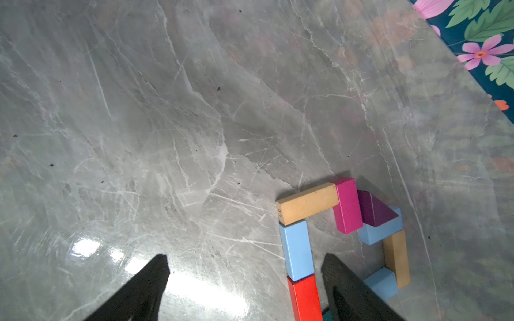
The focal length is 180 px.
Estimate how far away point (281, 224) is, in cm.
21.0
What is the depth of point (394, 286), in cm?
24.6
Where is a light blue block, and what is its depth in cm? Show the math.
Location: (295, 242)
Opposite edges: (292, 223), (301, 278)
Size in pixels = √((301 - 292)² + (278 - 223)²) = 56 px
Physical size ≈ 6.1 cm
Distance from the camera = focal length × physical size / size in pixels = 180 × 6.1 / 56 = 19.6 cm
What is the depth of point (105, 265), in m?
0.169
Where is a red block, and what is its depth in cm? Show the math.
Location: (302, 289)
Opposite edges: (291, 301), (318, 296)
Size in pixels = √((318 - 291)² + (301 - 296)²) = 27 px
Physical size ≈ 3.2 cm
Distance from the camera = focal length × physical size / size in pixels = 180 × 3.2 / 27 = 21.3 cm
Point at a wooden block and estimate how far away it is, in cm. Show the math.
Location: (300, 205)
Opposite edges: (303, 191), (311, 214)
Size in pixels = √((311 - 303)² + (214 - 191)²) = 24 px
Physical size ≈ 2.8 cm
Distance from the camera = focal length × physical size / size in pixels = 180 × 2.8 / 24 = 21.0 cm
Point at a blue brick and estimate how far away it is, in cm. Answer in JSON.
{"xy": [381, 281], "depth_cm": 24.1}
